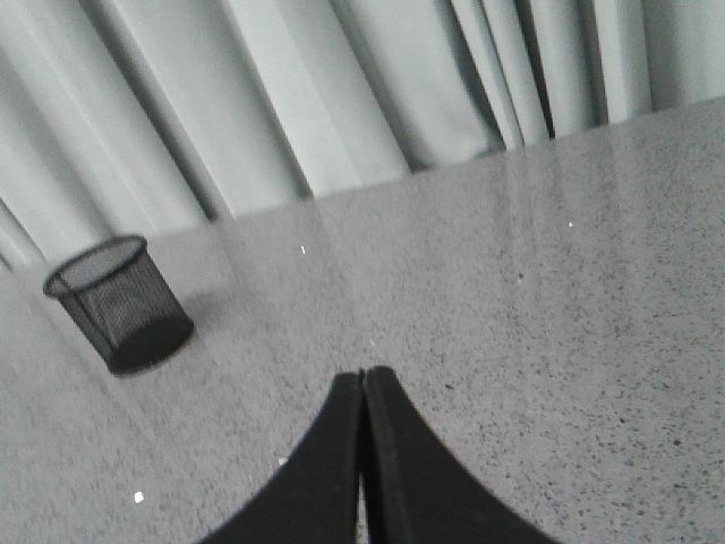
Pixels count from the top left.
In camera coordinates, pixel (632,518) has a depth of 0.254m.
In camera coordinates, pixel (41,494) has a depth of 0.397m.
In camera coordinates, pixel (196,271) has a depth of 0.627m.
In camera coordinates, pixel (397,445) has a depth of 0.082m.
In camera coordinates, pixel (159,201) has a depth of 0.735m.
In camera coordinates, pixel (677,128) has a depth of 0.544m.
